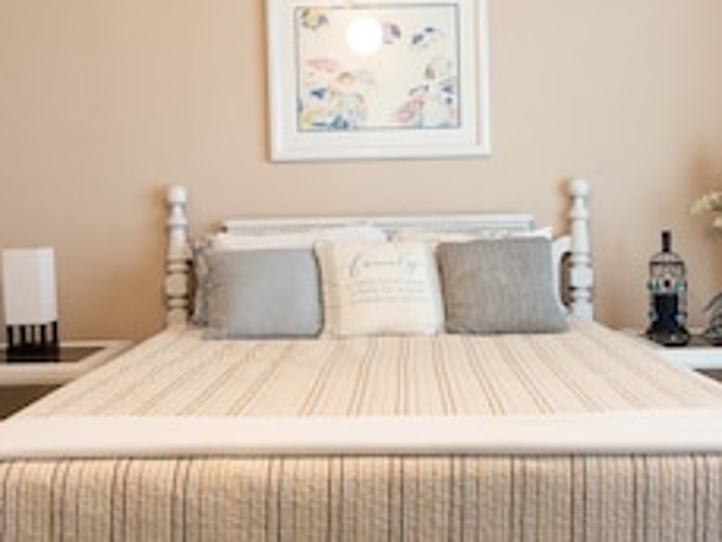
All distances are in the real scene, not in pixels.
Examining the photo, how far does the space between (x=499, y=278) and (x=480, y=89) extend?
89 centimetres

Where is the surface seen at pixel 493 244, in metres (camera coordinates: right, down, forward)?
(0.47, -0.10, 3.12)

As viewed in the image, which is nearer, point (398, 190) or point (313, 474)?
point (313, 474)

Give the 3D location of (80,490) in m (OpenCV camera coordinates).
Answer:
(-0.46, 0.36, 1.52)

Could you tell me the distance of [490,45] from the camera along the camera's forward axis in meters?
3.52

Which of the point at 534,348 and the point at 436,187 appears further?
the point at 436,187

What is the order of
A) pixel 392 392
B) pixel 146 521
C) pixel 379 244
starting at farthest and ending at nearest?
pixel 379 244 → pixel 392 392 → pixel 146 521

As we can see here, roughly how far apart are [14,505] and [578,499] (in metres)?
0.93

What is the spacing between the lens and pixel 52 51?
141 inches

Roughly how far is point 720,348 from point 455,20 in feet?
5.19

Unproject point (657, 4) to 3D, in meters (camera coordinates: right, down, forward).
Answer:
(1.19, -1.08, 3.50)

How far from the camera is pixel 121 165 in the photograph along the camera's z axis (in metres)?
3.60

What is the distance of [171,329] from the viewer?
329 centimetres

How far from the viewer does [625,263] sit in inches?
141

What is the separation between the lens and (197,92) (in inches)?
141

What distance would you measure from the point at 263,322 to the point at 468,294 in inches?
27.3

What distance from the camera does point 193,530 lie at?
4.94ft

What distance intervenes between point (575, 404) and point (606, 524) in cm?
38

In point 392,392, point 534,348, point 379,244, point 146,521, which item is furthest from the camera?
point 379,244

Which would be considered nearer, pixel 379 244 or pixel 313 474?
pixel 313 474

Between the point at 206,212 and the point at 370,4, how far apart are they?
1.06 metres

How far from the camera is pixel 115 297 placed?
3.65 m

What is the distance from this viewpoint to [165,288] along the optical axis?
3569 mm
